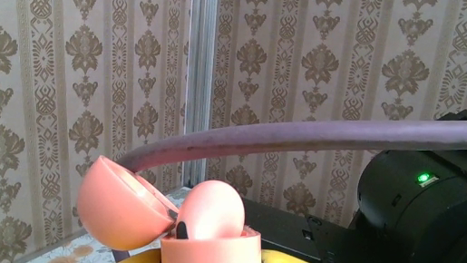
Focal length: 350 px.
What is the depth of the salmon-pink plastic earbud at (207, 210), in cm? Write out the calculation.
Real size ≈ 1.5 cm
Endpoints: (179, 210), (244, 210)
Size in pixels = 244 - 179 = 65 px
Depth = focal length * real size / size in pixels = 350 * 1.5 / 65 = 8.1 cm
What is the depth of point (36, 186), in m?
0.531
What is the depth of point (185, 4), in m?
0.725
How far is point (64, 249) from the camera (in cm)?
53.2
